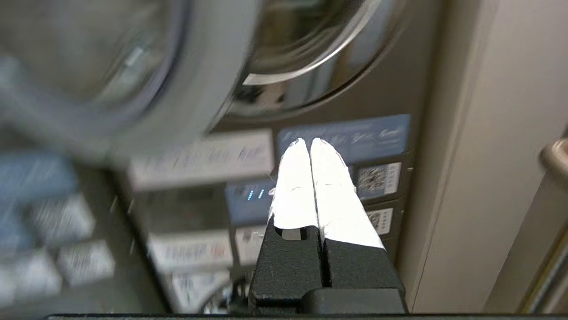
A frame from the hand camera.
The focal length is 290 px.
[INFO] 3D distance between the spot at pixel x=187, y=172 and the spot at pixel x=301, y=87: 27.6 centimetres
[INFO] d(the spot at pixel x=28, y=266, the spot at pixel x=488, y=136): 102.8 centimetres
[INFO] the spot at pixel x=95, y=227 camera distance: 63.8 centimetres
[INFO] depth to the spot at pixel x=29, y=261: 63.3 centimetres
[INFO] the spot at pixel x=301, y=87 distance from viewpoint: 52.0 centimetres
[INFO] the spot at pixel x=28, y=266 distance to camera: 63.9 centimetres
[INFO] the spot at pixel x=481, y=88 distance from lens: 52.0 centimetres
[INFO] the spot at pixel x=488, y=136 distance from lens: 58.0 centimetres
